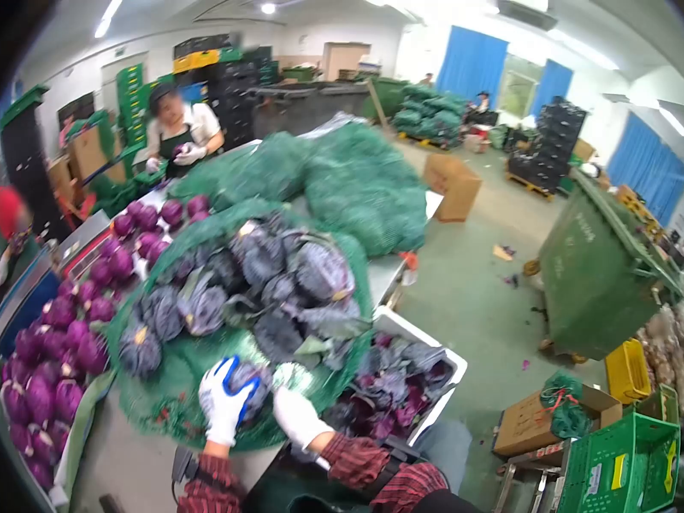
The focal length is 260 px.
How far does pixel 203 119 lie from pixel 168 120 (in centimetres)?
23.6

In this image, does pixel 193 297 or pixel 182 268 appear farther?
pixel 182 268

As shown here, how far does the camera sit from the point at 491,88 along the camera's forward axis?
5.127 meters

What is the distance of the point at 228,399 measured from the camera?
1.244 feet

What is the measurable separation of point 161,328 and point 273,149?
84.7cm

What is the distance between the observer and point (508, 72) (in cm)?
517.6

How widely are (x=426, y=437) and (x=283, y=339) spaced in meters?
0.455

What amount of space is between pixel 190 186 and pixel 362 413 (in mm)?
1111

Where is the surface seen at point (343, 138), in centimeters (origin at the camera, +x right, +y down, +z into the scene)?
(0.0, -51.2, 105.8)

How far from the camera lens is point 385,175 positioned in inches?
40.76

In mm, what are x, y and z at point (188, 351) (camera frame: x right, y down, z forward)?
(-375, 220, 523)

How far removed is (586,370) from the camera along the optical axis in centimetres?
122.2

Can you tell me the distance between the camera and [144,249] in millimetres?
712

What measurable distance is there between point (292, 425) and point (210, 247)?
53.7 centimetres

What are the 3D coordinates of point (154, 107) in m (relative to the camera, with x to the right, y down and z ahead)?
(-1.225, -0.963, 1.155)

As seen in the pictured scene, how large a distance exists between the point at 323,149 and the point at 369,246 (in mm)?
499

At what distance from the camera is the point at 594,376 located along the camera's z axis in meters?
1.195

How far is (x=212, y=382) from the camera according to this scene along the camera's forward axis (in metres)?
0.393

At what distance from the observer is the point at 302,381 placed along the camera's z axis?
19.89 inches
